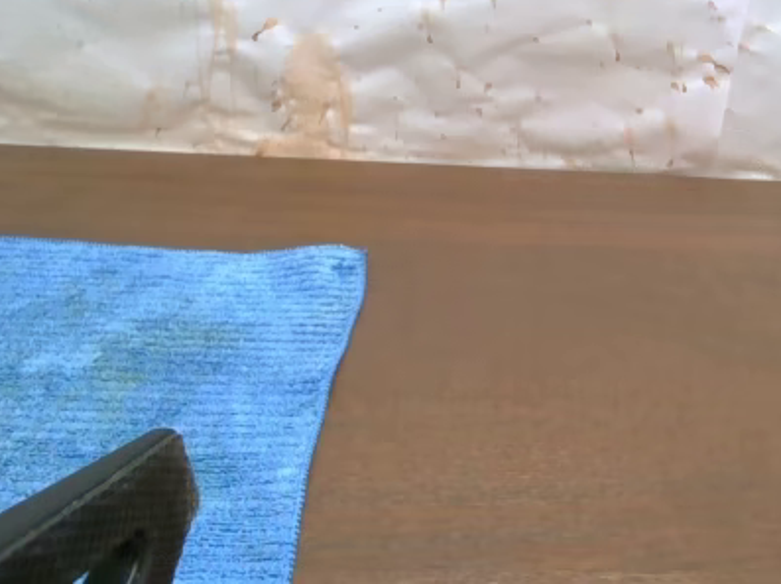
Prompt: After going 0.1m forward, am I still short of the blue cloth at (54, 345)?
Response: Yes.

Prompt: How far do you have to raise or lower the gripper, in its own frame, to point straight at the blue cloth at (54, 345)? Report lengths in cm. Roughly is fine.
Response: 14cm down.

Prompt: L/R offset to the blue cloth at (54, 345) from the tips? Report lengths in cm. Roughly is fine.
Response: 26cm left.

